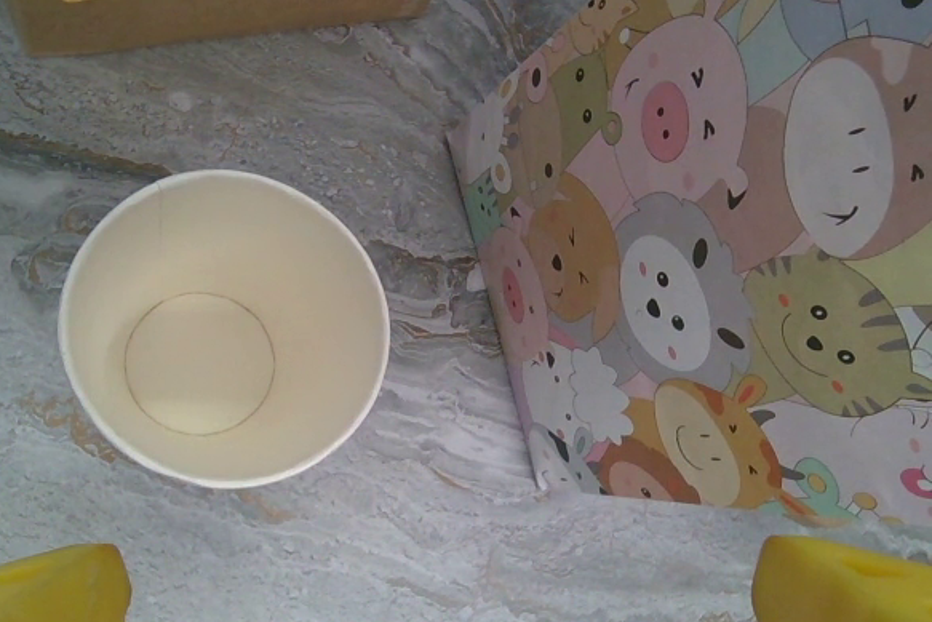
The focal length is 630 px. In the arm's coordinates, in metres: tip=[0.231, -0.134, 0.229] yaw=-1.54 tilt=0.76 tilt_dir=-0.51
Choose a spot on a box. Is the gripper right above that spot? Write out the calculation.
Box: pixel (245, 3)
Spot straight below the gripper: (231, 497)
Error right in the image ≈ -0.012 m (measured parallel to the ground, though from here the point appears right of the landing spot)
Error up in the image ≈ 0.220 m
Image right, in the arm's axes = (cos(yaw), sin(yaw)) = (cos(-1.54), sin(-1.54)) = (0.031, -1.000)
Image up, in the arm's axes = (-sin(yaw), cos(yaw)) = (1.000, 0.031)
Move = error right × image right + error up × image up = -0.012 × (0.031, -1.000) + 0.220 × (1.000, 0.031) = (0.220, 0.019) m
Goal = tip + move = (0.231, -0.134) + (0.220, 0.019) = (0.451, -0.115) m
Distance to move = √(0.220² + 0.019²) = 0.221 m
Lined up (within 0.02 m)? 0.221 ≥ 0.02, so no
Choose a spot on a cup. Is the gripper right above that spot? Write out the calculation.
Cup: pixel (223, 318)
Spot straight below the gripper: (231, 497)
Error right in the image ≈ -0.012 m
Error up in the image ≈ 0.076 m
Image right, in the arm's axes = (cos(yaw), sin(yaw)) = (cos(-1.54), sin(-1.54)) = (0.031, -1.000)
Image up, in the arm's axes = (-sin(yaw), cos(yaw)) = (1.000, 0.031)
Move = error right × image right + error up × image up = -0.012 × (0.031, -1.000) + 0.076 × (1.000, 0.031) = (0.076, 0.014) m
Goal = tip + move = (0.231, -0.134) + (0.076, 0.014) = (0.307, -0.120) m
Distance to move = √(0.076² + 0.014²) = 0.077 m
Lined up (within 0.02 m)? 0.077 ≥ 0.02, so no
